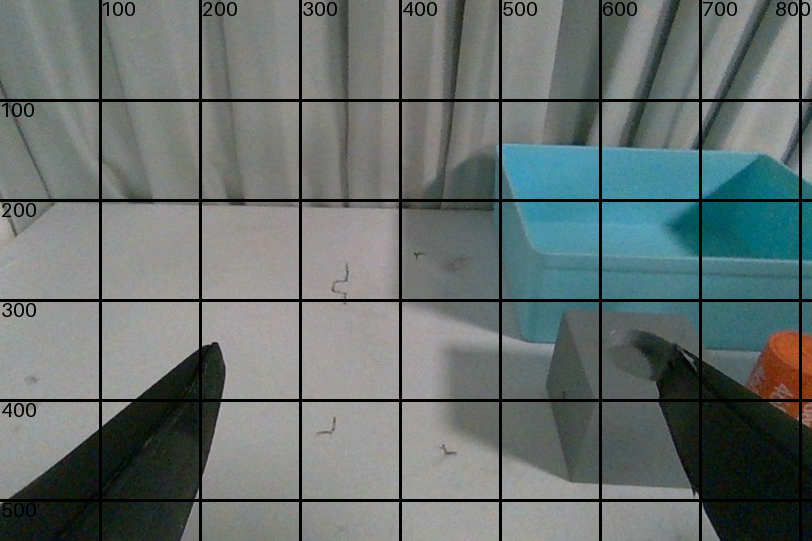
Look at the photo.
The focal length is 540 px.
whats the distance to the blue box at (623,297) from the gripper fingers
39.0cm.
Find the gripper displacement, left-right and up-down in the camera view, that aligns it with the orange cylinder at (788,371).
26.1cm to the right, 18.3cm down.
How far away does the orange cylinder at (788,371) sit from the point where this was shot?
35.2cm.
